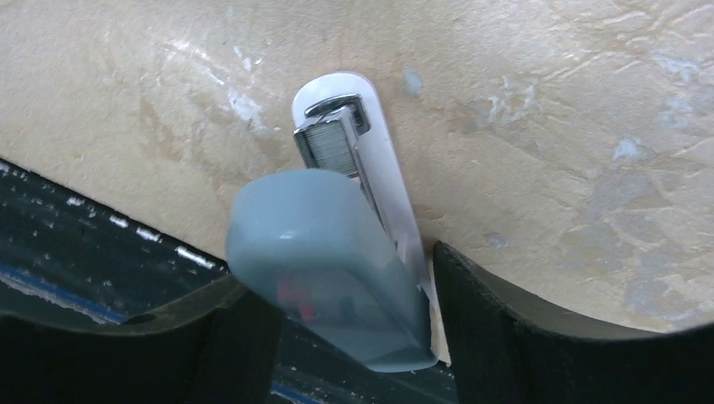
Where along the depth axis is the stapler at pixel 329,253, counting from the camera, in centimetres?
Around 6.5 cm.
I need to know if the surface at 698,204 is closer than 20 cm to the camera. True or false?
True.
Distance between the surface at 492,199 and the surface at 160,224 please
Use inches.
Around 5.6 in.
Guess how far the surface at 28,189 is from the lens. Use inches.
Around 6.3 in.
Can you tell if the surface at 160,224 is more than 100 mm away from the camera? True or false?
True.
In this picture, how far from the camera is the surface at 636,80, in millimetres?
Around 113 mm.
